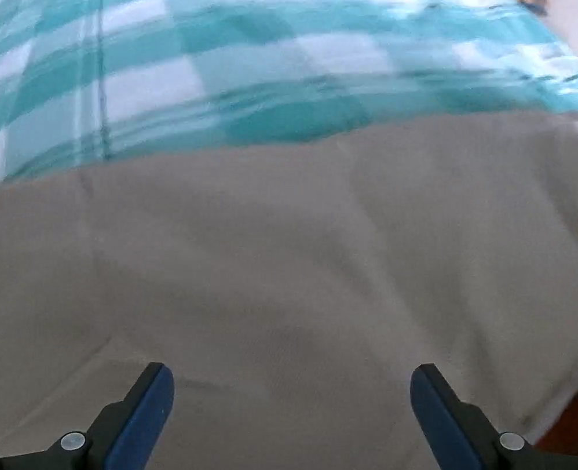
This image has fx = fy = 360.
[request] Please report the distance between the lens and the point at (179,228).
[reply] The depth is 18.0 cm.
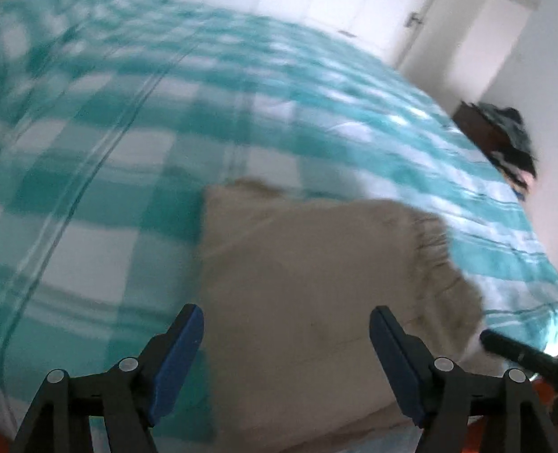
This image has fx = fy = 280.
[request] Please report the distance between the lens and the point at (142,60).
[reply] The depth is 45.2 cm.
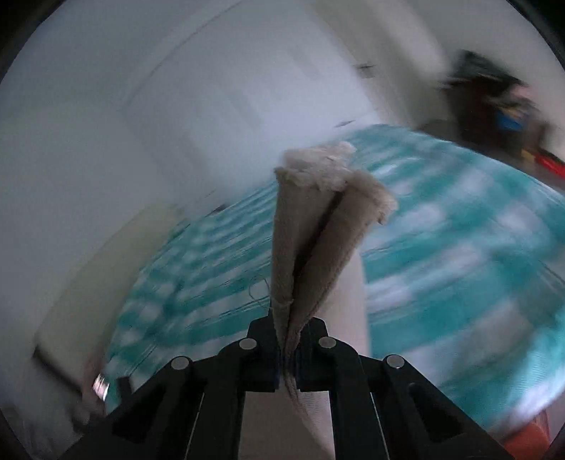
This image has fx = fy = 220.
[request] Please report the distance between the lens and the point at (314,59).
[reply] The depth is 173.2 cm.
